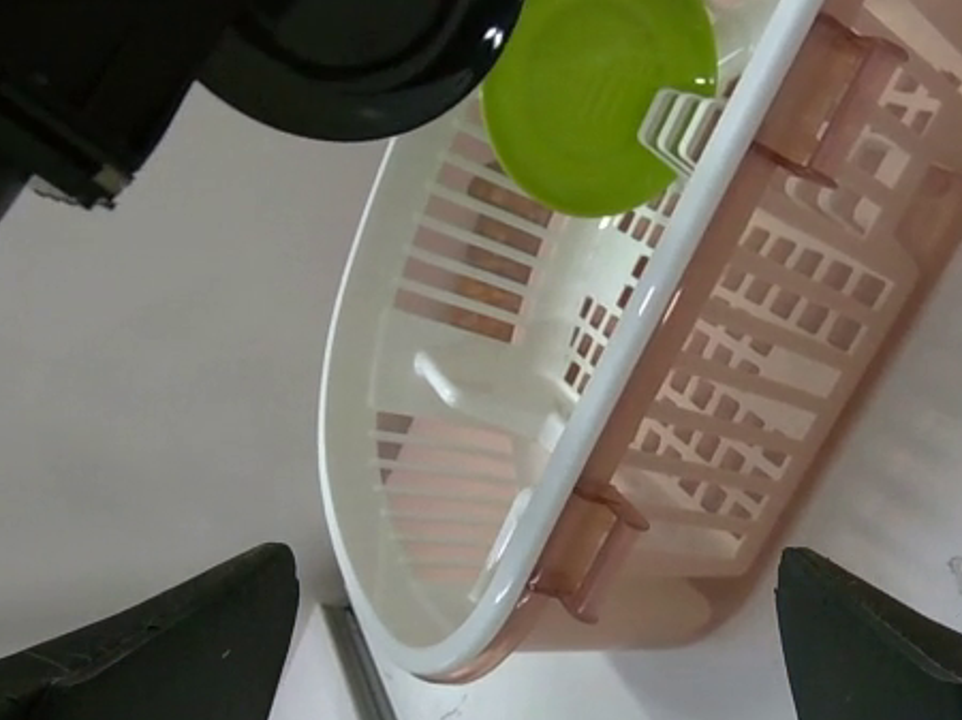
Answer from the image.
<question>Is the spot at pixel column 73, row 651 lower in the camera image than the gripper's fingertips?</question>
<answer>yes</answer>
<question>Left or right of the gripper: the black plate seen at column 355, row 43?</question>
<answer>left</answer>
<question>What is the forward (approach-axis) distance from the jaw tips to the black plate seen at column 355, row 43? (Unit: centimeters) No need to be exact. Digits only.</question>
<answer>26</answer>
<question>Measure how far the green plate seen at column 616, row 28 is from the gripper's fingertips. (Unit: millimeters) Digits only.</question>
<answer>422</answer>
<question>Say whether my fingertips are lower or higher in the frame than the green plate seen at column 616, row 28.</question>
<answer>lower</answer>
